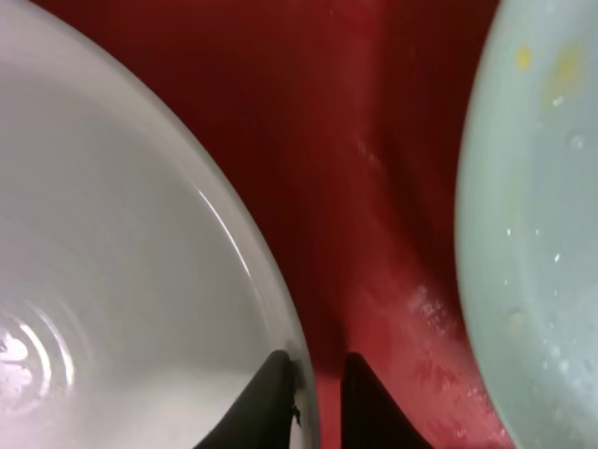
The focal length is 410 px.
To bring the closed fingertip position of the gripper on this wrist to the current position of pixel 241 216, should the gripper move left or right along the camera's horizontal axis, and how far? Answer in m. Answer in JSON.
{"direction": "left", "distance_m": 0.017}

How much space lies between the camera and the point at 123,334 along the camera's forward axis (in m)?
0.109

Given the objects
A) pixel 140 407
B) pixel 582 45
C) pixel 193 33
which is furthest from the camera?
pixel 140 407

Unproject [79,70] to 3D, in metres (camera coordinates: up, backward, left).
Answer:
(0.036, -0.095, 0.051)

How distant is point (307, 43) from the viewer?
0.089 m

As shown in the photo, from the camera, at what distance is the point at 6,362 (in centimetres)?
11.5

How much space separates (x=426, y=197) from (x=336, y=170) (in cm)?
2.2

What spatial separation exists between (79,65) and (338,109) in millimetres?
61

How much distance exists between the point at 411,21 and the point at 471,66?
0.052 feet

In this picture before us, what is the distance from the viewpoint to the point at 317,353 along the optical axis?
0.105 meters

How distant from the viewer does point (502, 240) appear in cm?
7.8

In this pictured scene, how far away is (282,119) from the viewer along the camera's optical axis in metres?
0.094

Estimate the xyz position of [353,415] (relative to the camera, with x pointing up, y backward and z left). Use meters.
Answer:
(-0.034, -0.071, -0.010)

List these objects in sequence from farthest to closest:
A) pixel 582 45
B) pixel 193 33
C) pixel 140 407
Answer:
1. pixel 140 407
2. pixel 193 33
3. pixel 582 45

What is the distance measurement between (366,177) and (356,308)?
1.29 inches

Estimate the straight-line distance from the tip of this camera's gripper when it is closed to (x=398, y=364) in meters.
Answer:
0.023

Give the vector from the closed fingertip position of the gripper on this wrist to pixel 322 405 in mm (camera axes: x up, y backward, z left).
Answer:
(-14, -13, -3)

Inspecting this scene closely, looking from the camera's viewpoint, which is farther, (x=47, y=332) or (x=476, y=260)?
(x=47, y=332)

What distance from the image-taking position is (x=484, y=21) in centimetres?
8.2

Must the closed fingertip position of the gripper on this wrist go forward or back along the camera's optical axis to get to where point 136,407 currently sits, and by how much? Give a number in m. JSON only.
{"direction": "forward", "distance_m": 0.019}

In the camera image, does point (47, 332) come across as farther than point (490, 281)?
Yes

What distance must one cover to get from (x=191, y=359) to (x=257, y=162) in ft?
0.180

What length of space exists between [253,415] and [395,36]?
0.079m

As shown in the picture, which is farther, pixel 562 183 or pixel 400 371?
pixel 400 371

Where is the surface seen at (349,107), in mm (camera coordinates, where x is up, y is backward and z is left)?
(26, -91, -11)

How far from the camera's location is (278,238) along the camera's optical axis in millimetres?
100

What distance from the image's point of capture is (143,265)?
0.103 meters
